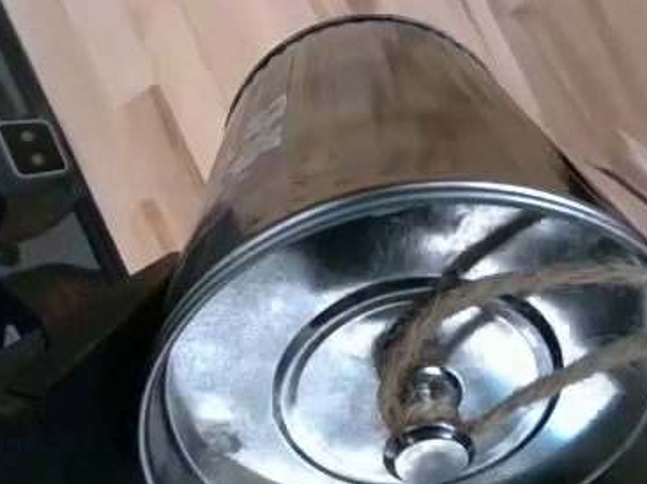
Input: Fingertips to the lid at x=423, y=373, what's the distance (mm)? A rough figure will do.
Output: 37 mm away.
